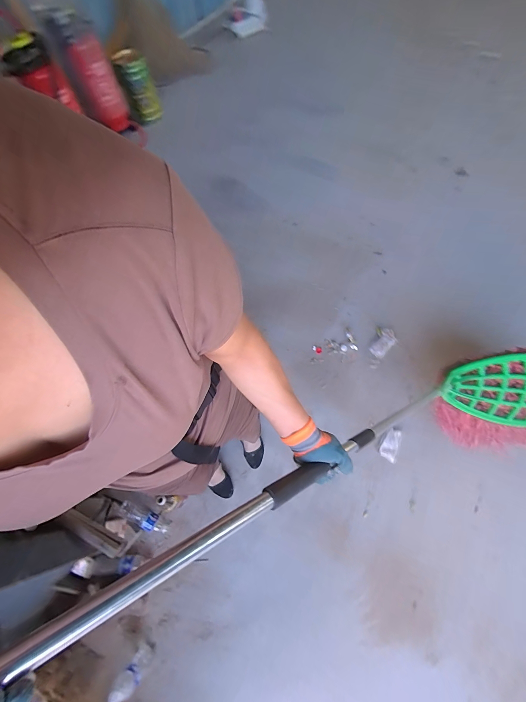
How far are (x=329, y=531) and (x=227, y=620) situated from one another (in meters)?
0.502

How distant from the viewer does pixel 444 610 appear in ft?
3.348

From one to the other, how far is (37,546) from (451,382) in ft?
5.206

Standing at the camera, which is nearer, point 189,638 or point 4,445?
point 4,445

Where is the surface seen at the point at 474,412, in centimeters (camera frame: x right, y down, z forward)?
(84.1, 24.6, 108.6)

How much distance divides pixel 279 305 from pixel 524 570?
5.458 ft

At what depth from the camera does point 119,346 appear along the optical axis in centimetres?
18.8

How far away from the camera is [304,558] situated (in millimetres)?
1142

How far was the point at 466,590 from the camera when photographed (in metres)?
1.062

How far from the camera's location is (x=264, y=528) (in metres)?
1.204

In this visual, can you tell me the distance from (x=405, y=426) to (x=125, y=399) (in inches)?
56.48

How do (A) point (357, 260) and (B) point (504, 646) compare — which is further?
(A) point (357, 260)

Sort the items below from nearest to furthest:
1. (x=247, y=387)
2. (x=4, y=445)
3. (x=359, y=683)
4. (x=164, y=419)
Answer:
(x=4, y=445) < (x=164, y=419) < (x=247, y=387) < (x=359, y=683)

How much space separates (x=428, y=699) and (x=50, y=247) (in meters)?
1.605

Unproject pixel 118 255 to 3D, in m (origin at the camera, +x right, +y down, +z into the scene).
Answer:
(-0.082, -0.054, 0.156)

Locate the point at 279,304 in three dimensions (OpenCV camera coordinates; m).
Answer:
(0.104, -0.298, 1.759)

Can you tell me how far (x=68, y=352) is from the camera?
17.5cm

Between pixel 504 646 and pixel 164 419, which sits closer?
pixel 164 419

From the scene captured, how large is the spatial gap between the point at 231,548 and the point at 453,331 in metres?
1.754

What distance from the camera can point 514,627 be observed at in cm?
102.9

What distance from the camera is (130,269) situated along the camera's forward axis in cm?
16.3

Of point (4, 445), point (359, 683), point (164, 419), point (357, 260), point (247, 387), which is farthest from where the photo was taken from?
point (357, 260)

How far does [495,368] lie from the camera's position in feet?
3.449
